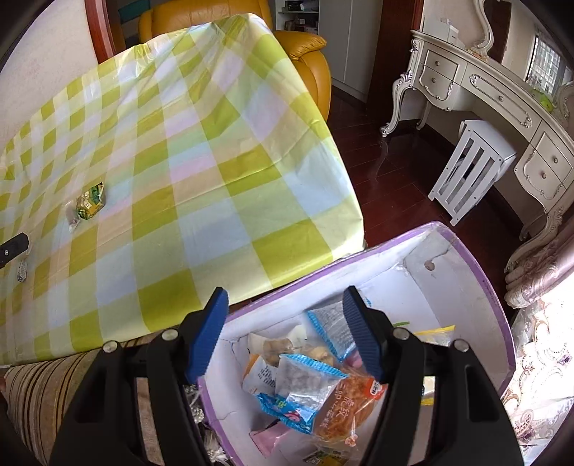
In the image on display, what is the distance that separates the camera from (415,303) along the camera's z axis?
0.282 m

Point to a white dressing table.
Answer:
(502, 93)

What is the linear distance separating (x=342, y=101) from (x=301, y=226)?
183.0cm

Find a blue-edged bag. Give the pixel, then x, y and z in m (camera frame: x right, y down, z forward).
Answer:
[305, 380], at (0.019, 0.145, 0.188)

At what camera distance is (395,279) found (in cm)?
30.4

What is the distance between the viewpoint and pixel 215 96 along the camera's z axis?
0.882 feet

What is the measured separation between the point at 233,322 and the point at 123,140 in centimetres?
35.8

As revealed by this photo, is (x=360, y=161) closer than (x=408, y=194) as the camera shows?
No

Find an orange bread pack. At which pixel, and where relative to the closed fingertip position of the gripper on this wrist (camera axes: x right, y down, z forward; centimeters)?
[344,408], offset (6.1, 14.7, 4.7)

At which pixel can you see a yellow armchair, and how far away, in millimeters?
(308, 54), 769 millimeters

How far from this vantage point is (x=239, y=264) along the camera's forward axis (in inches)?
6.84

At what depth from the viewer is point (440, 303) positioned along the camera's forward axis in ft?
0.846

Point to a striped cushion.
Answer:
(39, 387)

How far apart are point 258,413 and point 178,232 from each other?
22.9 centimetres

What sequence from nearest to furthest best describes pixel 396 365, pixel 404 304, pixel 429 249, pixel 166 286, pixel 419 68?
pixel 396 365 < pixel 166 286 < pixel 429 249 < pixel 404 304 < pixel 419 68

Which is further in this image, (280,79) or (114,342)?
(280,79)

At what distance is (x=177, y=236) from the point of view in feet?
0.614

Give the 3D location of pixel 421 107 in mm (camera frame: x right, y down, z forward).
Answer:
(1017, -970, 1224)

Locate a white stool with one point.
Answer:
(473, 169)

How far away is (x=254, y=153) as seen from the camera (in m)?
0.236

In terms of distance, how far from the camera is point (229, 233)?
7.41 inches

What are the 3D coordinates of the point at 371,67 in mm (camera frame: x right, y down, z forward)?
(656, -1298, 1239)

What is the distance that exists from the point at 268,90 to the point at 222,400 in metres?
0.329
